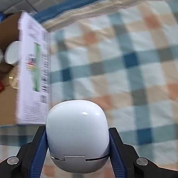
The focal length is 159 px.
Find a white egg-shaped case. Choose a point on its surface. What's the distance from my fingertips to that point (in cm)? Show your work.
Where the fingertips would meet: pixel (78, 133), depth: about 12.9 cm
White egg-shaped case: pixel (77, 139), depth: about 10.0 cm
Forward = object depth - fingertip depth = 10.0 - 12.9 = -2.9 cm
Right of the fingertips: about -0.1 cm
Down from the fingertips: about -0.4 cm
Total distance = sqrt(forward^2 + right^2 + down^2) = sqrt((-2.9)^2 + (-0.1)^2 + (-0.4)^2) = 2.9 cm
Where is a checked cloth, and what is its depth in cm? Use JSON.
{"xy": [155, 75], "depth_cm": 26.8}
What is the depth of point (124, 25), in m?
0.307
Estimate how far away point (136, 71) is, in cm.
28.6
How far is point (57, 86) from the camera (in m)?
0.354
